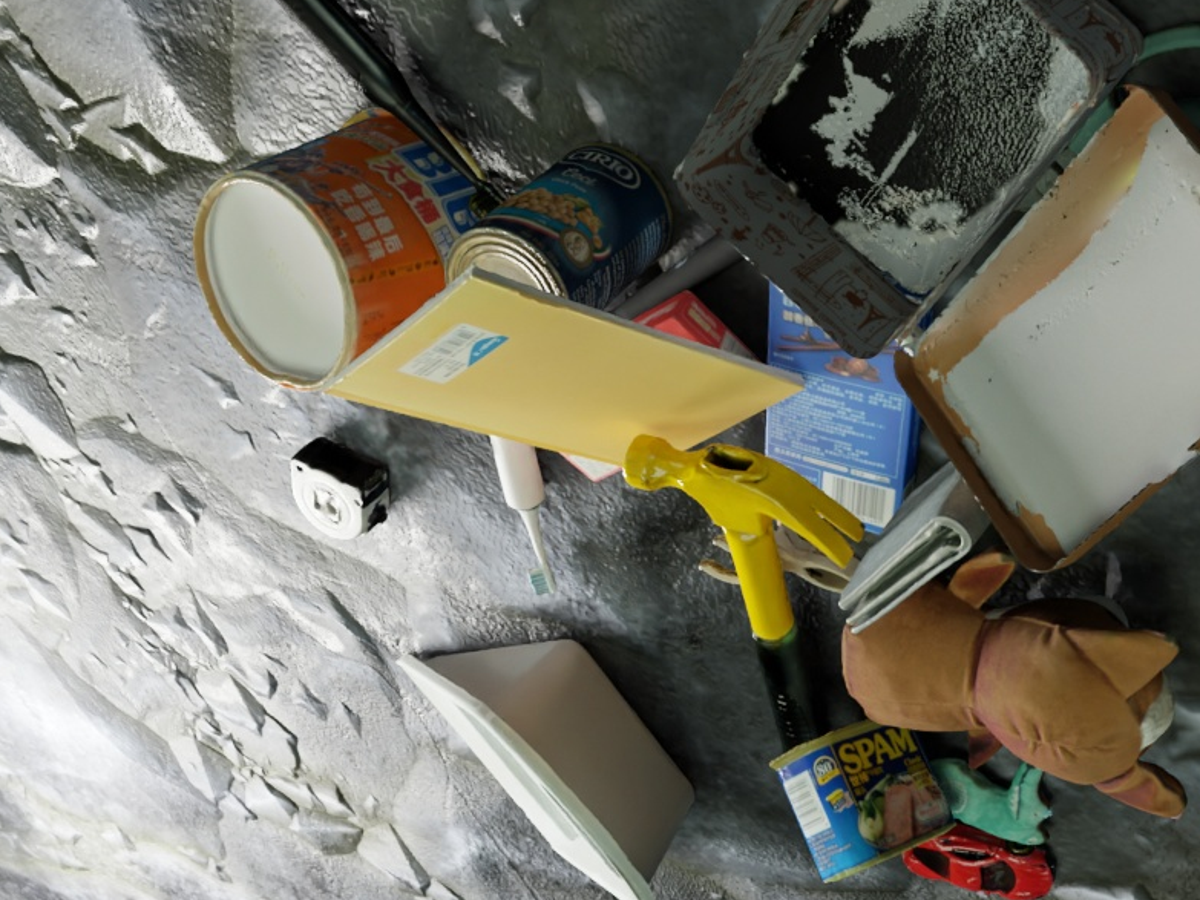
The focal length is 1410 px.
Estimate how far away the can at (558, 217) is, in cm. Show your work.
Opposite edges: (449, 281), (618, 146)
Actual span ~ 11.3 cm
Apparent span = sqrt((618 - 449)**2 + (281 - 146)**2) = 216 px
Depth = focal length * actual span / apparent span = 1410 * 11.3 / 216 = 73.8 cm
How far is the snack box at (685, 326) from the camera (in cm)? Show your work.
Opposite edges: (565, 458), (724, 324)
Actual span ~ 12.1 cm
Apparent span = sqrt((724 - 565)**2 + (458 - 324)**2) = 208 px
Depth = focal length * actual span / apparent span = 1410 * 12.1 / 208 = 82.0 cm
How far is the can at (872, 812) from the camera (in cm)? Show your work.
Opposite edges: (797, 823), (930, 763)
Actual span ~ 9.2 cm
Apparent span = sqrt((930 - 797)**2 + (823 - 763)**2) = 146 px
Depth = focal length * actual span / apparent span = 1410 * 9.2 / 146 = 88.8 cm
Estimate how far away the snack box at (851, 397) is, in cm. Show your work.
Opposite edges: (771, 285), (880, 532)
Actual span ~ 14.8 cm
Apparent span = sqrt((880 - 771)**2 + (532 - 285)**2) = 270 px
Depth = focal length * actual span / apparent span = 1410 * 14.8 / 270 = 77.3 cm
